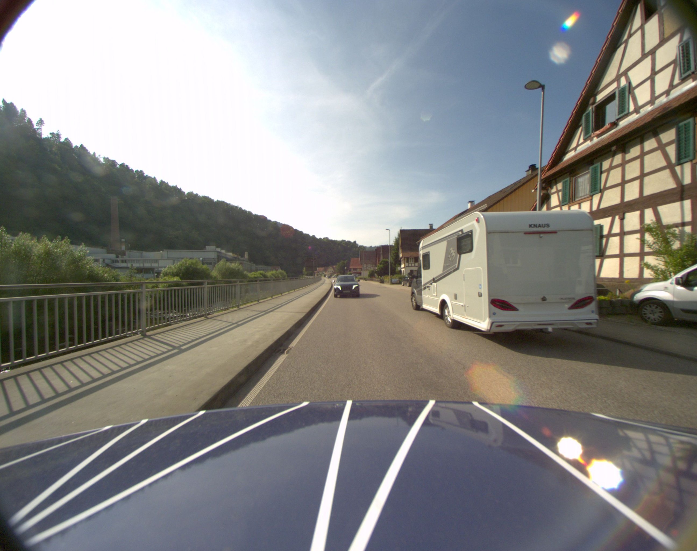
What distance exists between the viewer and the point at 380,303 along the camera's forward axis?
46.7 feet

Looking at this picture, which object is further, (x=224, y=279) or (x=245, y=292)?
(x=224, y=279)

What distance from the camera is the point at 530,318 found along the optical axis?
145 inches

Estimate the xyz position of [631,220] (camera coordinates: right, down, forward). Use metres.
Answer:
(4.35, -0.89, 3.78)

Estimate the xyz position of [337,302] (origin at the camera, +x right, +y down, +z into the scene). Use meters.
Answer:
(-0.79, 1.52, 15.41)

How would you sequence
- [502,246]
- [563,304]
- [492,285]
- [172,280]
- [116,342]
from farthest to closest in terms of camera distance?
[172,280] > [116,342] > [492,285] > [502,246] > [563,304]

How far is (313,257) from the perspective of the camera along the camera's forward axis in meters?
45.6

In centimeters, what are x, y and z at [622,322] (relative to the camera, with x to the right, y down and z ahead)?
(415, 68, 373)

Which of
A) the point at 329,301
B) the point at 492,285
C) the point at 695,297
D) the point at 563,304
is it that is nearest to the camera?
the point at 563,304

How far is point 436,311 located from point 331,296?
12.9 m

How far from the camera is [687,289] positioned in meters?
5.45

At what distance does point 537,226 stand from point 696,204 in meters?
7.54

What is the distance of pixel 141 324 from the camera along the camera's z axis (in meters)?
5.40

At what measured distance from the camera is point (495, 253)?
4570 mm

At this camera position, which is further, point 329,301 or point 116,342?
point 329,301

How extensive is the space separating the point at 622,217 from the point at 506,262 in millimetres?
1748

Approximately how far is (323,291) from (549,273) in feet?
67.0

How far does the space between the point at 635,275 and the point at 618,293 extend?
394 mm

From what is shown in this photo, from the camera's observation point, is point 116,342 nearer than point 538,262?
No

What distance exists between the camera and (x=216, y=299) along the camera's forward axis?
855cm

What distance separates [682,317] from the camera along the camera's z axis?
5.38 metres

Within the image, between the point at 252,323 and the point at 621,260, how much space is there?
8.48 metres

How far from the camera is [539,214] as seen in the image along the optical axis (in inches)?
150
